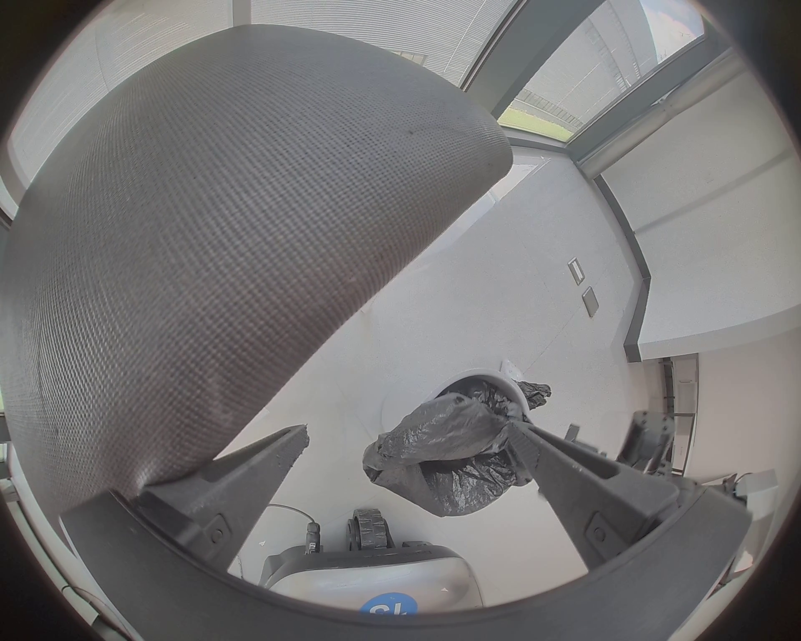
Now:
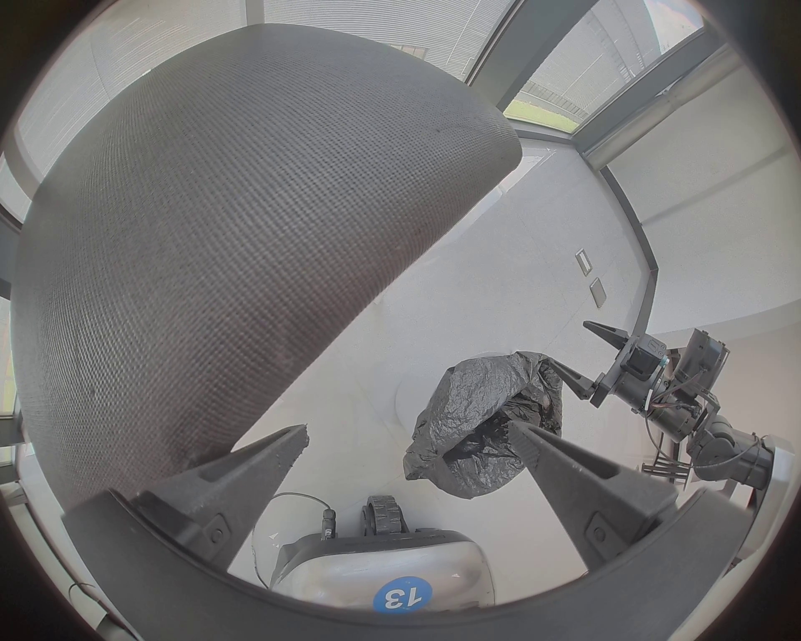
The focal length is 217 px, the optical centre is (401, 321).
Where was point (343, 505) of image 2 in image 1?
[328, 519]
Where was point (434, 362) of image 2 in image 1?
[422, 374]
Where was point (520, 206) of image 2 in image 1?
[513, 214]
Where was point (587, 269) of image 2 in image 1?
[580, 278]
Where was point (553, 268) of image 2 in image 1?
[545, 277]
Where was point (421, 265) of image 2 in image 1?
[411, 274]
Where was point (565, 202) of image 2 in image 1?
[559, 210]
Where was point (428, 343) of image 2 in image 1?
[416, 353]
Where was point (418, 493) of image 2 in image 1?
[405, 506]
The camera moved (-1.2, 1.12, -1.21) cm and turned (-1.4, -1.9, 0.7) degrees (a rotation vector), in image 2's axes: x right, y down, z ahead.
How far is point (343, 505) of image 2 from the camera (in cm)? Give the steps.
Match in image 1: (328, 519)
Lens distortion: too large to triangulate
Depth by eye: about 41.5 cm
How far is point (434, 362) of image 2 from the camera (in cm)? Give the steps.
Match in image 1: (422, 374)
Lens distortion: small
Without the rotation = (422, 374) rotated by (1.4, 1.9, -0.7) degrees = (430, 368)
Parallax in y = 368 - 362 = 6 px, too small to triangulate
Depth by eye: about 54.0 cm
